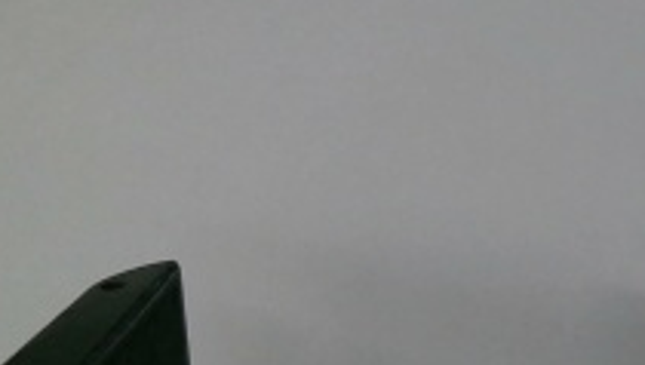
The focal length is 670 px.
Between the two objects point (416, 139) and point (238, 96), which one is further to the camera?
point (238, 96)

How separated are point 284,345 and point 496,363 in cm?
4.3

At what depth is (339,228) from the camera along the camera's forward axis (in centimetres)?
15.3

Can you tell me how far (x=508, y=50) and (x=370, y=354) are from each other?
9.7 centimetres

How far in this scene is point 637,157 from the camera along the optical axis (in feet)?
0.50

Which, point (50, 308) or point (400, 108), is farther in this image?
point (400, 108)

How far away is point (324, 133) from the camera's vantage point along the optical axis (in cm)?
17.4

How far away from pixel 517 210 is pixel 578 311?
2.9 centimetres

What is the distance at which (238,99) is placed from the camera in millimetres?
188

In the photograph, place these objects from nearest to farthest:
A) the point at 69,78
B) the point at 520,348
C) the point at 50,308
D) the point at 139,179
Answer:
the point at 520,348 < the point at 50,308 < the point at 139,179 < the point at 69,78

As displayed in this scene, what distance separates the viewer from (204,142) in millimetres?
179

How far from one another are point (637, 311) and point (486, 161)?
0.05 meters

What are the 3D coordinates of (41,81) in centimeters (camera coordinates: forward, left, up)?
(20.7, 8.1, 2.9)

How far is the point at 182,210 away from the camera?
165 mm

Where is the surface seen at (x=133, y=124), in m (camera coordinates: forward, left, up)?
(0.188, 0.050, 0.015)

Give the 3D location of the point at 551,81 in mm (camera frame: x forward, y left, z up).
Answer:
(173, -60, 27)

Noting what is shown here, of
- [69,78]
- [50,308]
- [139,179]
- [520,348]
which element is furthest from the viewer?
[69,78]

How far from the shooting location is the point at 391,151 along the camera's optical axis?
16.6 centimetres

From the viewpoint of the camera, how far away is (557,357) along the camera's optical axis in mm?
124

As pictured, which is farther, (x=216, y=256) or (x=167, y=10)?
(x=167, y=10)

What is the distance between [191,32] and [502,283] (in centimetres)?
12.6

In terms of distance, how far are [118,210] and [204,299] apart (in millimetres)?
37

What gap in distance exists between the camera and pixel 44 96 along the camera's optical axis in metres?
0.20
